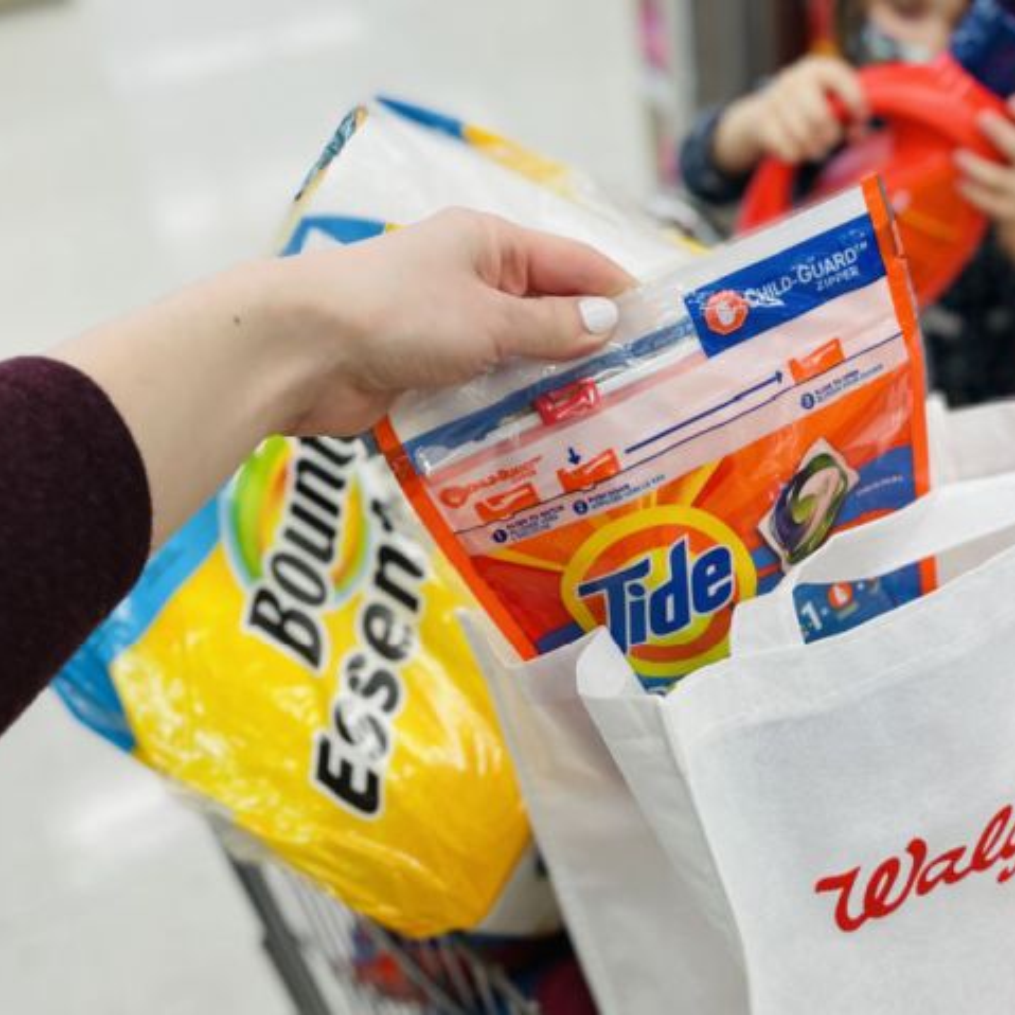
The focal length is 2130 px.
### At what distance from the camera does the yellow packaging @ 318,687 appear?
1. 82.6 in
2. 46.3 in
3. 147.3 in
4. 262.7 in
2

